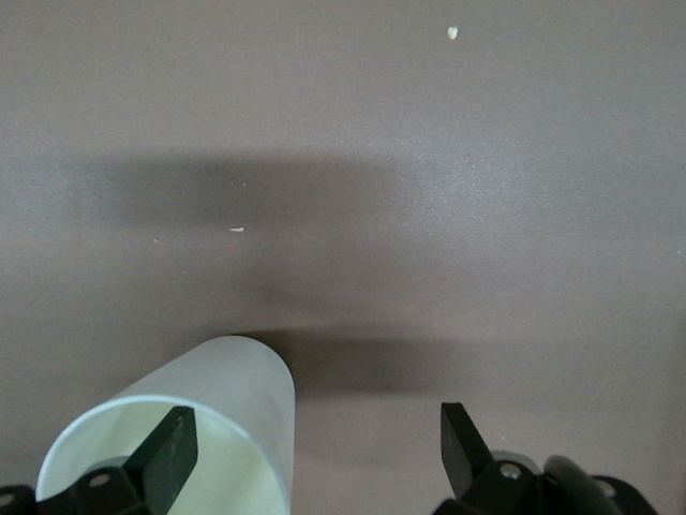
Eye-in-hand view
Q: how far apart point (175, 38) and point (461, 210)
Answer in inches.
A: 5.7 inches.
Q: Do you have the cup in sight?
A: Yes.
